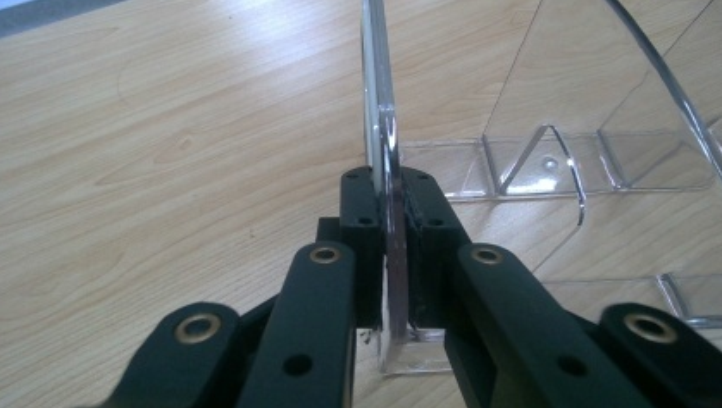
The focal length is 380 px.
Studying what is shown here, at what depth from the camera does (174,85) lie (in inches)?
11.47

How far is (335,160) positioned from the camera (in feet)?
0.821

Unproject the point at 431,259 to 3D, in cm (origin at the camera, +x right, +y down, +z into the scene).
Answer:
(1.6, 1.2, 8.5)

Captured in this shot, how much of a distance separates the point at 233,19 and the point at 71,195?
196 millimetres

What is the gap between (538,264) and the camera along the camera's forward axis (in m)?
0.211

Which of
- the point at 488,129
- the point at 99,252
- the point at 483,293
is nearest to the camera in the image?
the point at 483,293

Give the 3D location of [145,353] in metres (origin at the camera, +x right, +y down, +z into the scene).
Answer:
(-0.032, 0.022, 0.055)

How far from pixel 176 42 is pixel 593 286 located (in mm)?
358

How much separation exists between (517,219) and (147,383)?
0.704 feet

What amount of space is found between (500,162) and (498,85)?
0.073 m

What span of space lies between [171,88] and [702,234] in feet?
1.214

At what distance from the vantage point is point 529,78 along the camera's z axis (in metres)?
0.284

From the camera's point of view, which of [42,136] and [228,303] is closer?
[228,303]

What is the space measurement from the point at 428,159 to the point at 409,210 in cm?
16.1

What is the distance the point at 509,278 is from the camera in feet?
0.230

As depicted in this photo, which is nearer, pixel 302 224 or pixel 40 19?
pixel 302 224

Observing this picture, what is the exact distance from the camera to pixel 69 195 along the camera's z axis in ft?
0.795

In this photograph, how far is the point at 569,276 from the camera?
8.15 inches

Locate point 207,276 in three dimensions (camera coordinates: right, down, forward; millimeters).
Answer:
(-87, 41, 212)

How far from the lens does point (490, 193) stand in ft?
0.770

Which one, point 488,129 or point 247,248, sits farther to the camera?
point 488,129

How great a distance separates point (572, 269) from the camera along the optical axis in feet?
0.685

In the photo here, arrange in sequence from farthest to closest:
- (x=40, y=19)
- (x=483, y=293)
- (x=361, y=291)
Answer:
1. (x=40, y=19)
2. (x=361, y=291)
3. (x=483, y=293)
